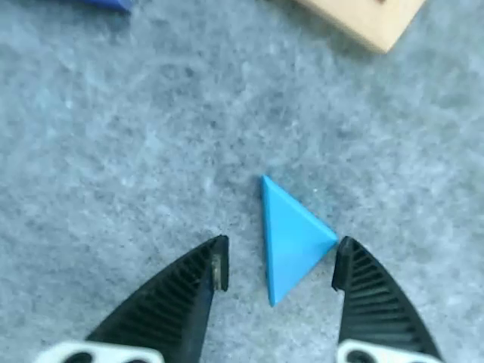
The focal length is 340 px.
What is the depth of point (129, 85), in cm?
10.8
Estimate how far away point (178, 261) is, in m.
0.10
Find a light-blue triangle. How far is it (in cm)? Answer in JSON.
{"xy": [298, 238], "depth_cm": 11.7}
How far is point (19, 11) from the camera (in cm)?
10.2
